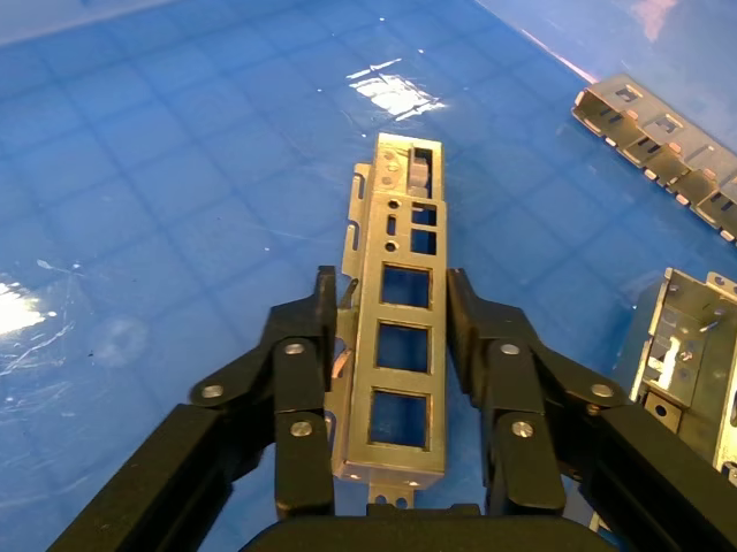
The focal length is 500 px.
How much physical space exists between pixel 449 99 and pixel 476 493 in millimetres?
184

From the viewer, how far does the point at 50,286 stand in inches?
6.70

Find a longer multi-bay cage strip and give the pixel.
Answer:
(696,162)

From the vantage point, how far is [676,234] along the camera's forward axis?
0.223 meters

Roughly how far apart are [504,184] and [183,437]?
17.8 cm

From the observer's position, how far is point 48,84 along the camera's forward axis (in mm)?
220

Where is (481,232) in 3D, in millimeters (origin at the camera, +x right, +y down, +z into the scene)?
(47, -18, 209)

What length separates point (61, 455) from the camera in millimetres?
143

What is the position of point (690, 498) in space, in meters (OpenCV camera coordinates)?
(0.052, 0.036, 0.081)

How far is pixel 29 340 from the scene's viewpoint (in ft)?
0.523

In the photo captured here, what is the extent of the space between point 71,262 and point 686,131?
27.1 centimetres

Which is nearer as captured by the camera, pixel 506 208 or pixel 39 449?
pixel 39 449

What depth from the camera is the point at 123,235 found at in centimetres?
18.5

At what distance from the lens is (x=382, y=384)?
0.144 metres

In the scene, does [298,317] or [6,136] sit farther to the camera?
[6,136]

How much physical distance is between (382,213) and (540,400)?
95 millimetres

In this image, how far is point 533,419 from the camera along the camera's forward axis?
9.7 centimetres
